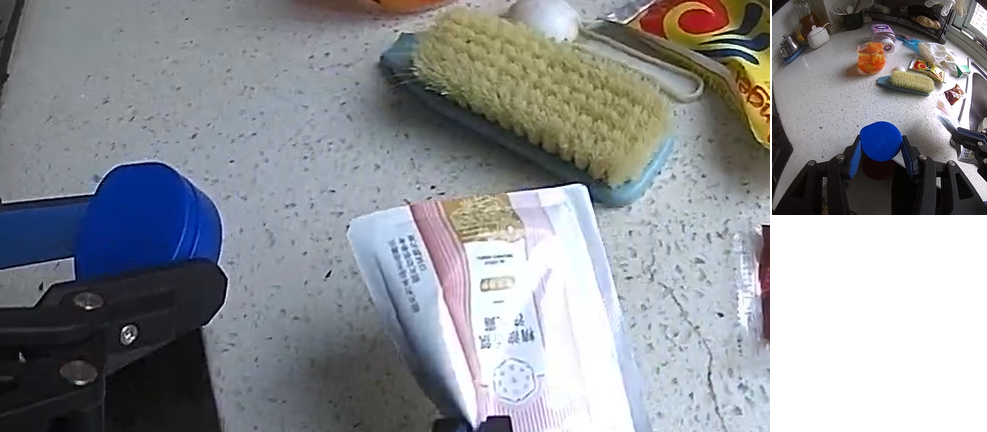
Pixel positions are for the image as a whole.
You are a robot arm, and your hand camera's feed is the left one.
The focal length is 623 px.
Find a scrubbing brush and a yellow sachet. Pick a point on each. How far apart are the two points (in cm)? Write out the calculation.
Scrubbing brush: pixel (536, 99), depth ≈ 18.7 cm
Yellow sachet: pixel (759, 68), depth ≈ 19.2 cm
Offset in the image plane ≈ 8.3 cm
Depth offset = 19.2 − 18.7 = 0.5 cm
Total distance = √(offset in the image plane² + depth offset²) = √(8.3² + 0.5²) = 8.3 cm
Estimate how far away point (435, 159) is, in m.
0.217
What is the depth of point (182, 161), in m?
0.245
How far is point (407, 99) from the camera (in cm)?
23.1
